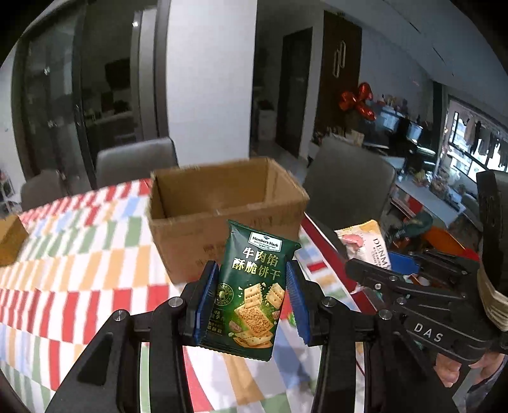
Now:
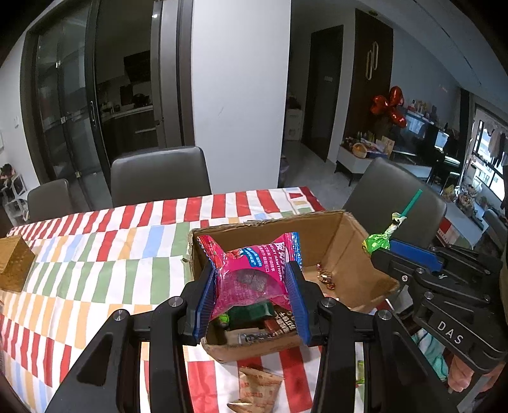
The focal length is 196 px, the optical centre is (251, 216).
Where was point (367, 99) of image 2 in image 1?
[336, 96]
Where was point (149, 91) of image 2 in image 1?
[128, 97]
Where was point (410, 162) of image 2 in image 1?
[382, 153]
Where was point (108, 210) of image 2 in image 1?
[93, 192]
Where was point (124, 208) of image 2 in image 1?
[107, 188]
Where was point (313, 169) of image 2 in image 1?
[286, 165]
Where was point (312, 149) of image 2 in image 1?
[285, 147]
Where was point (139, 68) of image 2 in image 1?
[119, 75]
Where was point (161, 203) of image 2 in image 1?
[138, 182]
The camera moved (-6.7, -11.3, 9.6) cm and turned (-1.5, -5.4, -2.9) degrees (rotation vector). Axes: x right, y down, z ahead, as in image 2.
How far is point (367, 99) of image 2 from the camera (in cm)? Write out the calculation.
In image 1: (336, 96)
Lens distortion: too large to triangulate
Estimated depth ≈ 176.4 cm
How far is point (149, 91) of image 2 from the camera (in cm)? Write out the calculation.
In image 1: (128, 97)
Lens distortion: too large to triangulate
Estimated depth ≈ 246.1 cm
